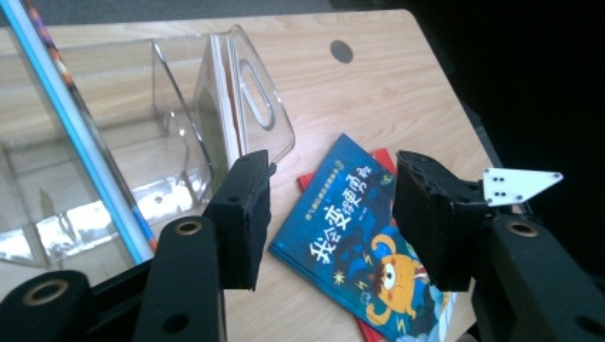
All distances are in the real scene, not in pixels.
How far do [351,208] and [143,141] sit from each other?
11.39 inches

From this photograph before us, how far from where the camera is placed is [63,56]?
255mm

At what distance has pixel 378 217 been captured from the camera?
463mm

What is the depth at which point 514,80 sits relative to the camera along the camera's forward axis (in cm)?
110.2

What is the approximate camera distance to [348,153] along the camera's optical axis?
47.7cm

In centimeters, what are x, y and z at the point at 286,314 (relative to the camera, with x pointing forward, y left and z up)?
(38.3, 2.0, -17.8)

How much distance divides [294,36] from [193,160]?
32.2 centimetres

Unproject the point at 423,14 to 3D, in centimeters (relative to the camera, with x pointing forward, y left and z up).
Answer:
(152.5, -59.8, 77.4)

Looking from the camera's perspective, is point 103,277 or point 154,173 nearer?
point 103,277

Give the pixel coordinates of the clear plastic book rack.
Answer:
(164, 134)

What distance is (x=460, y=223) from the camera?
0.07 m

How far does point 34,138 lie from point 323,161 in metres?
0.34

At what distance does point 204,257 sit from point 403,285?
0.44m

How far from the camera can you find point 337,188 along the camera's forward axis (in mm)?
449

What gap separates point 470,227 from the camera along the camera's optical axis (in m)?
0.07

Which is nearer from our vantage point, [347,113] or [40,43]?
[40,43]

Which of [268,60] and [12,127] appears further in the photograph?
[268,60]

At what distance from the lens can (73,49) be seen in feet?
0.84
